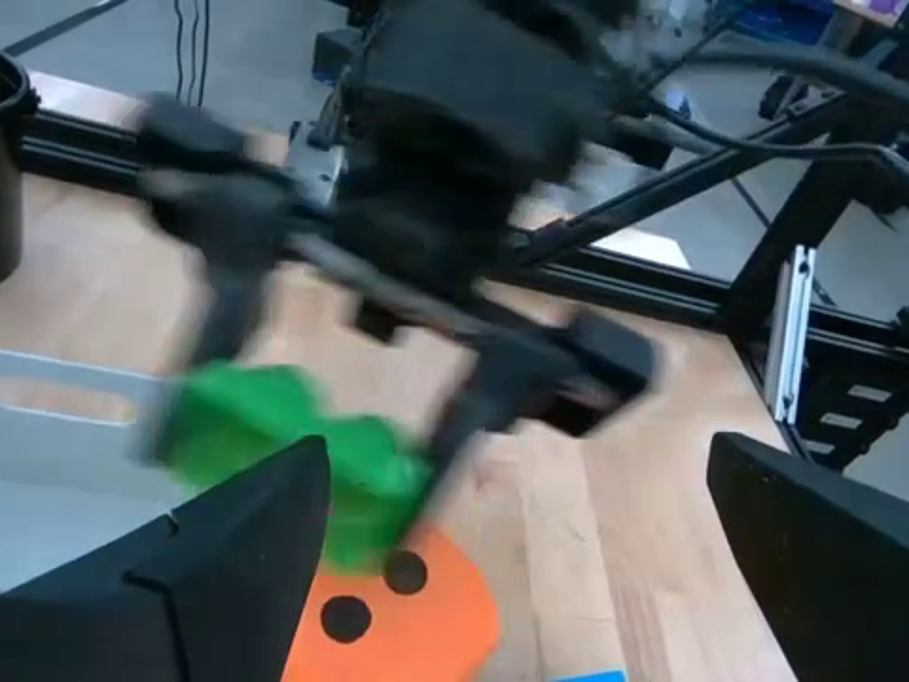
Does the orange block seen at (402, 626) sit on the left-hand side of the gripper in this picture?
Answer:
Yes.
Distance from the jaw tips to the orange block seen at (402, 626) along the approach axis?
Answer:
Approximately 70 millimetres.
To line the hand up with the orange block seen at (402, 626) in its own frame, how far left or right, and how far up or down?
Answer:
Left: 30 millimetres; down: 108 millimetres.
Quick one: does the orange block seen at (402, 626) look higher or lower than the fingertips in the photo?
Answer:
Lower.
